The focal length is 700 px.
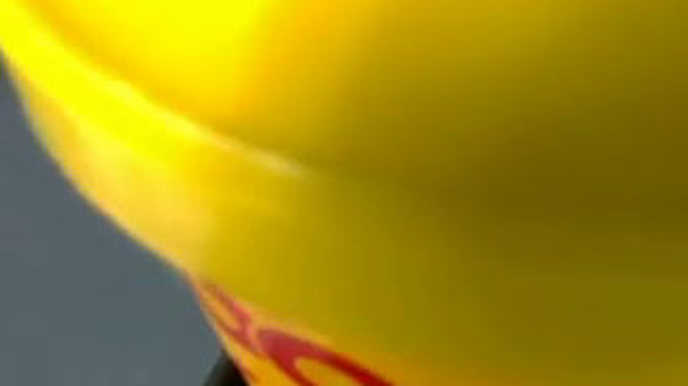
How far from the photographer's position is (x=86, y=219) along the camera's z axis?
287mm

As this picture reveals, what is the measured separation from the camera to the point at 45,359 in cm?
25.3

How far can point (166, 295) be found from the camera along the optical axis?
26.7 centimetres

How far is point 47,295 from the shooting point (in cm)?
26.9

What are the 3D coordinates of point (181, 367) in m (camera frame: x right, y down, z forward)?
(-0.054, 0.061, 0.249)

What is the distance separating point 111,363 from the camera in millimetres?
251

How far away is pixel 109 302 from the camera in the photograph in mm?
266

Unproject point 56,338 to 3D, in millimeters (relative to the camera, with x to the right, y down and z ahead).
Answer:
(-98, 51, 258)

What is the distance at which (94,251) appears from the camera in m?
0.28

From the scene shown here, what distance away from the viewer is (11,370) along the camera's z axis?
0.25m

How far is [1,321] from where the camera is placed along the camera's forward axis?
0.861 ft
